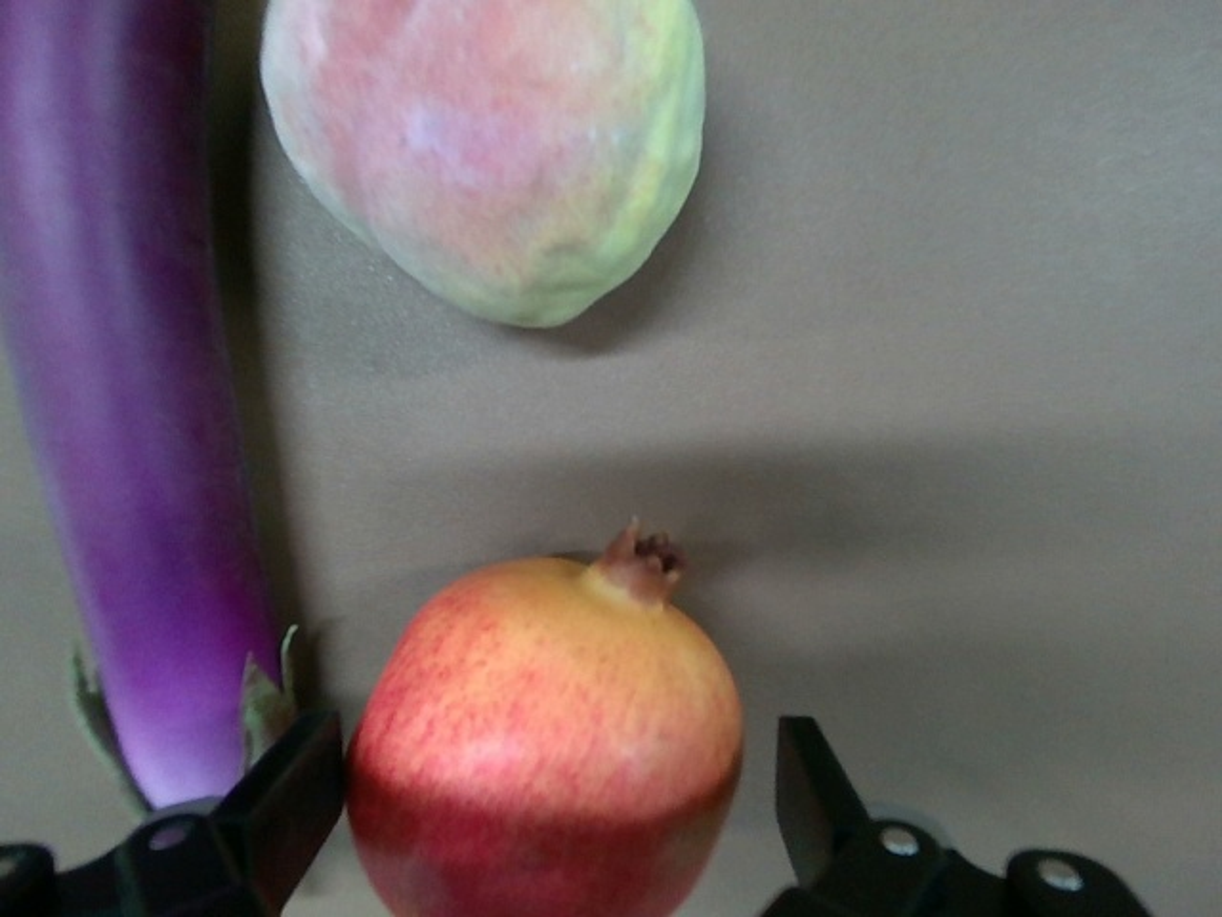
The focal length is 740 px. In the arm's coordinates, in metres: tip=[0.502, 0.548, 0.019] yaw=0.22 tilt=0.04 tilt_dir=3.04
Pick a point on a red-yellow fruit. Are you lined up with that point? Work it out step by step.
Red-yellow fruit: pixel (545, 736)
Spot straight below the gripper: (567, 730)
Gap right in the picture ≈ 0.000 m
Gap up in the picture ≈ 0.017 m
Picture right, in the arm's axes = (cos(yaw), sin(yaw)) = (cos(0.22), sin(0.22)) = (0.976, 0.218)
Picture up, in the arm's axes = (-sin(yaw), cos(yaw)) = (-0.218, 0.976)
Move = gap right × picture right + gap up × picture up = 0.000 × (0.976, 0.218) + 0.017 × (-0.218, 0.976) = (-0.004, 0.017) m
Goal = tip + move = (0.502, 0.548) + (-0.004, 0.017) = (0.498, 0.565) m
Distance to move = √((-0.004)² + 0.017²) = 0.017 m
Lined up (within 0.02 m)? 0.017 < 0.02, so yes
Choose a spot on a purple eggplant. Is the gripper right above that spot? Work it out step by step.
Purple eggplant: pixel (126, 421)
Spot straight below the gripper: (567, 730)
Gap right in the picture ≈ -0.084 m
Gap up in the picture ≈ 0.070 m
Picture right, in the arm's axes = (cos(yaw), sin(yaw)) = (cos(0.22), sin(0.22)) = (0.976, 0.218)
Picture up, in the arm's axes = (-sin(yaw), cos(yaw)) = (-0.218, 0.976)
Move = gap right × picture right + gap up × picture up = -0.084 × (0.976, 0.218) + 0.070 × (-0.218, 0.976) = (-0.097, 0.050) m
Goal = tip + move = (0.502, 0.548) + (-0.097, 0.050) = (0.405, 0.598) m
Distance to move = √((-0.097)² + 0.050²) = 0.109 m
Lined up (within 0.02 m)? 0.109 ≥ 0.02, so no
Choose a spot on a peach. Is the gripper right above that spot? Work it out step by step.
Peach: pixel (487, 144)
Spot straight below the gripper: (567, 730)
Gap right in the picture ≈ -0.006 m
Gap up in the picture ≈ 0.113 m
Picture right, in the arm's axes = (cos(yaw), sin(yaw)) = (cos(0.22), sin(0.22)) = (0.976, 0.218)
Picture up, in the arm's axes = (-sin(yaw), cos(yaw)) = (-0.218, 0.976)
Move = gap right × picture right + gap up × picture up = -0.006 × (0.976, 0.218) + 0.113 × (-0.218, 0.976) = (-0.030, 0.109) m
Goal = tip + move = (0.502, 0.548) + (-0.030, 0.109) = (0.472, 0.657) m
Distance to move = √((-0.030)² + 0.109²) = 0.113 m
Lined up (within 0.02 m)? 0.113 ≥ 0.02, so no
